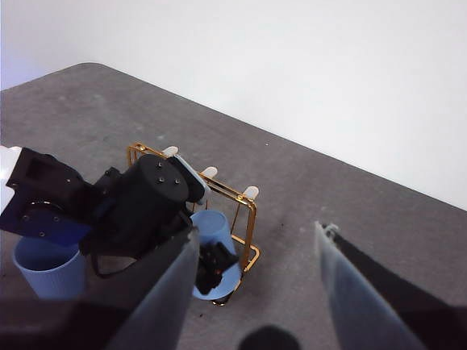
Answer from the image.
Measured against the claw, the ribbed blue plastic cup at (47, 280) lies left.
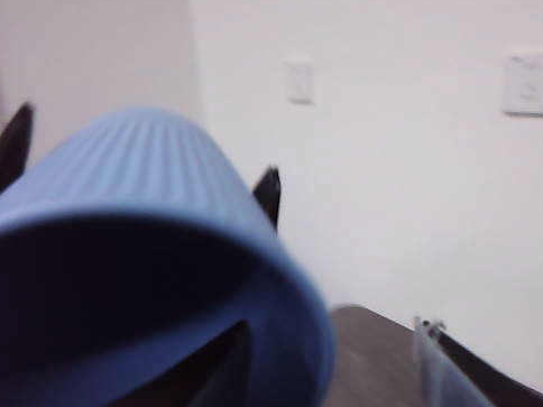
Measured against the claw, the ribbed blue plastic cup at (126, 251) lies left.
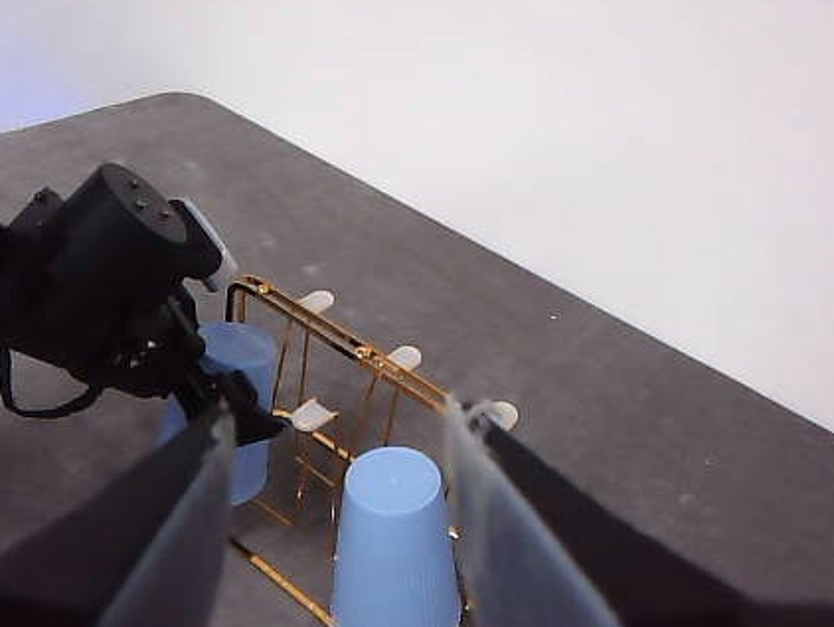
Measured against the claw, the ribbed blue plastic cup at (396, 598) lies right.
